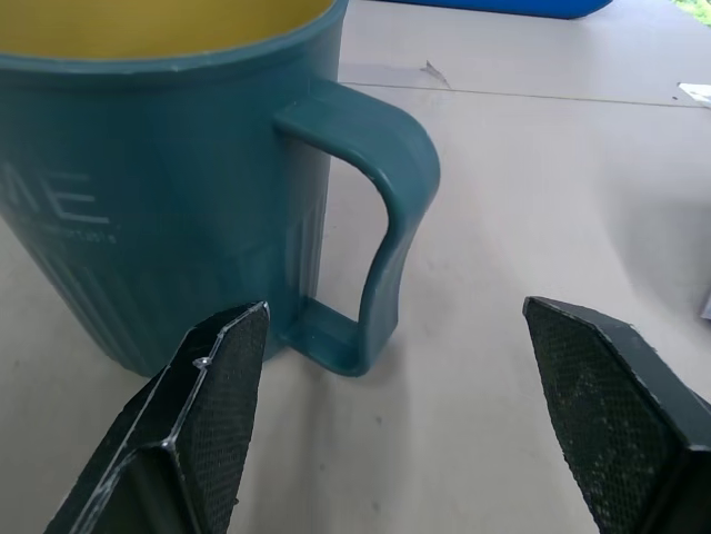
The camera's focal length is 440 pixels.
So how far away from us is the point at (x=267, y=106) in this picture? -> 7.6 cm.
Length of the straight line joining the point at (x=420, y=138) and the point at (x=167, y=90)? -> 4.8 cm.
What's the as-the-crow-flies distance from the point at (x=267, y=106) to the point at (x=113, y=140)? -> 2.5 cm.
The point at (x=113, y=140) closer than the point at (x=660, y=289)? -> Yes.
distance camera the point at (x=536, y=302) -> 9.3 cm.
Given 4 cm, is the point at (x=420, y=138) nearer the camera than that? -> No.
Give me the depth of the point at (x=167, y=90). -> 6.5 cm.
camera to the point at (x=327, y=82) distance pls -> 8.7 cm.
